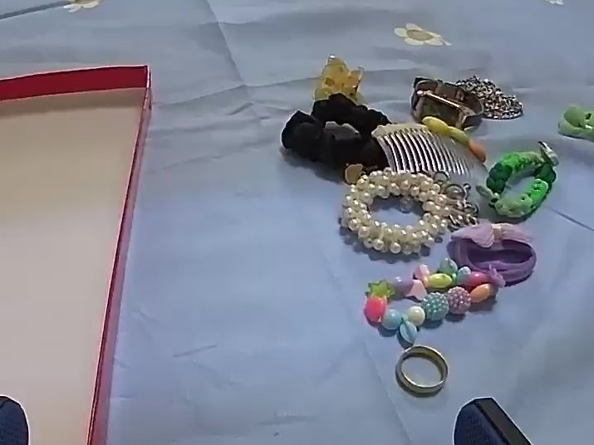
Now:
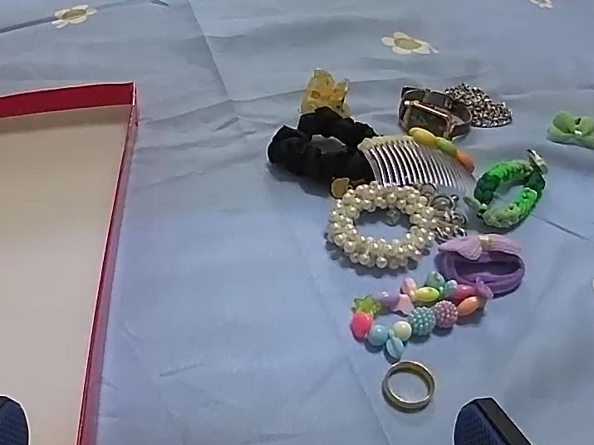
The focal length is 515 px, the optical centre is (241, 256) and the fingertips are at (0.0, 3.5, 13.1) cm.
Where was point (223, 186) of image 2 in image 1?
[237, 170]
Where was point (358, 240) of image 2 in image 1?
[372, 225]
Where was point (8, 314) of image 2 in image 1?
[19, 295]
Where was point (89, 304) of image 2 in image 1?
[102, 286]
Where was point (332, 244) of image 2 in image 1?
[346, 229]
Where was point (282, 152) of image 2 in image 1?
[295, 137]
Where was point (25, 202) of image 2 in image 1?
[37, 183]
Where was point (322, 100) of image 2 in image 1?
[336, 87]
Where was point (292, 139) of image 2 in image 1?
[305, 124]
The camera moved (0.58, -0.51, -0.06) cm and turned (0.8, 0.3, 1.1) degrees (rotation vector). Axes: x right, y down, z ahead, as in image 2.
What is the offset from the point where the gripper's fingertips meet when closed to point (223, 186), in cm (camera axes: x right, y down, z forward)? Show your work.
Same point in image 1: (237, 170)
Lens distortion: small
Without the rotation = (237, 170) rotated by (-0.8, -0.3, -1.1) degrees = (233, 177)
Disparity in x = 233 - 223 = 10 px
Pixels from centre = 233 - 241 = -8 px
Depth = (focal length * move right - pixels from centre * move ahead) / disparity = (515 * 0.58 - (-8) * (-0.06)) / 10 = (298.7 - 0.48) / 10 = 298.22 / 10 = 29.8 cm
Right of the camera = (x - centre x) * depth / focal length = (223 - 241) * 29.8 / 515 = -1.0 cm
Down from the camera = (y - centre y) * depth / focal length = (186 - 256) * 29.8 / 515 = -4.1 cm
From the fingertips = (right, down, depth) - fingertips = (-1.0, -4.1, 29.8) - (0.0, 3.5, 13.1) = (-1.0, -7.6, 16.7) cm
Would the fingertips close on that exact spot? no
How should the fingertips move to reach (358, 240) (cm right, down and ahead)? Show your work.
Same point in image 1: (372, 225)
Lens distortion: too large to triangulate
Estimated depth ≈ 25.9 cm
Right of the camera = (x - centre x) * depth / focal length = (358 - 241) * 25.9 / 515 = 5.9 cm
Down from the camera = (y - centre y) * depth / focal length = (240 - 256) * 25.9 / 515 = -0.8 cm
From the fingertips = (right, down, depth) - fingertips = (5.9, -0.8, 25.9) - (0.0, 3.5, 13.1) = (5.9, -4.3, 12.8) cm
Would the fingertips close on that exact spot? no
